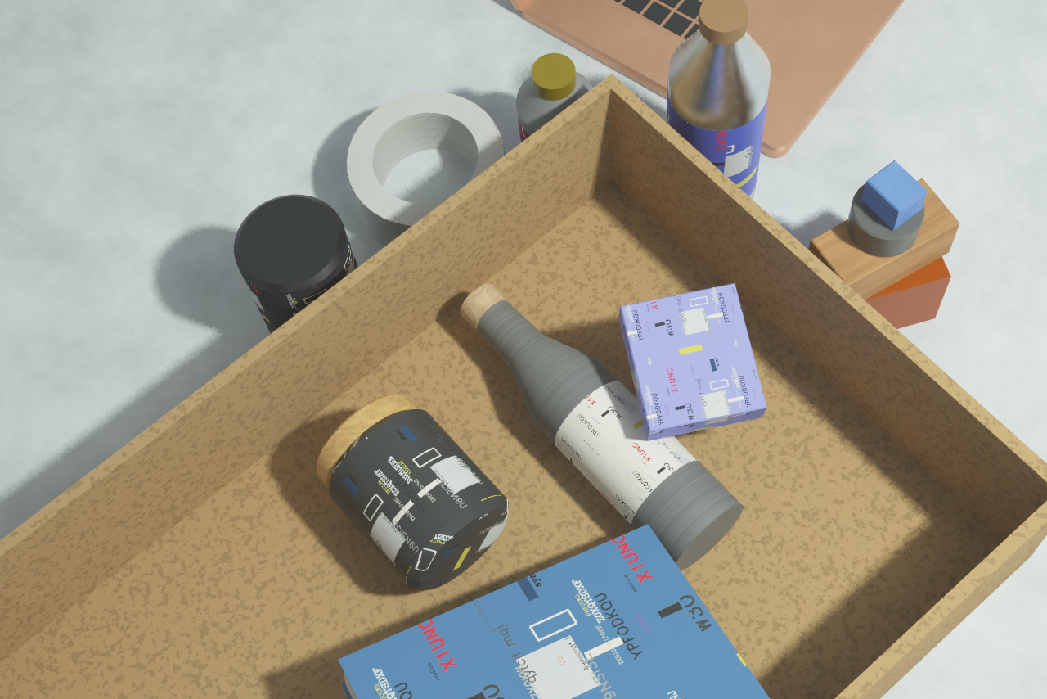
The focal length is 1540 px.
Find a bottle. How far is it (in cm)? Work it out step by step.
Pixel: (721, 92)
Endpoints: (667, 89), (766, 102)
Apparent size = √((766 - 667)² + (102 - 89)²) = 100 px
Actual size ≈ 6.4 cm
Depth = focal length · actual size / apparent size = 1540 · 6.4 / 100 = 98.6 cm
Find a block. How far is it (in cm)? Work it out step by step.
Pixel: (894, 195)
Endpoints: (874, 175), (913, 215)
Apparent size = √((913 - 874)² + (215 - 175)²) = 56 px
Actual size ≈ 3.4 cm
Depth = focal length · actual size / apparent size = 1540 · 3.4 / 56 = 93.5 cm
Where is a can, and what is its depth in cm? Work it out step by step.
Pixel: (291, 254)
Endpoints: (246, 283), (337, 214)
Apparent size = √((337 - 246)² + (283 - 214)²) = 114 px
Actual size ≈ 7.5 cm
Depth = focal length · actual size / apparent size = 1540 · 7.5 / 114 = 101.3 cm
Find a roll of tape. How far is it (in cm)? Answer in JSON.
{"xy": [407, 137], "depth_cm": 113.7}
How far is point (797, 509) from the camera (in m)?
1.01
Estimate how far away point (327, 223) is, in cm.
100.8
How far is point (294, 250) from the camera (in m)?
1.00
